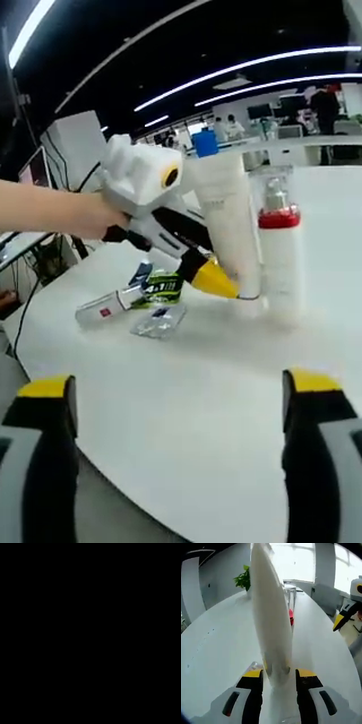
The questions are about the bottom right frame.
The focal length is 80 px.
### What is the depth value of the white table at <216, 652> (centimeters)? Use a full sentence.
The camera sees the white table at <216, 652> at a depth of 22.0 centimeters.

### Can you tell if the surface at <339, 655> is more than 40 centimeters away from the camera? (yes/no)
No

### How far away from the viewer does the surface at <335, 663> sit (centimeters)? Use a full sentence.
The distance from the camera to the surface at <335, 663> is 15.6 centimeters.

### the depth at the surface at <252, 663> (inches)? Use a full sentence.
Looking through the camera, the surface at <252, 663> is about 6.2 inches away.

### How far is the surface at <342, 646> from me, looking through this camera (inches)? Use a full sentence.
The surface at <342, 646> lies at roughly 7.7 inches from the camera.

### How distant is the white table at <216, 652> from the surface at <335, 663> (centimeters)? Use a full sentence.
From the surface at <335, 663> to the white table at <216, 652> it is 37.2 centimeters.

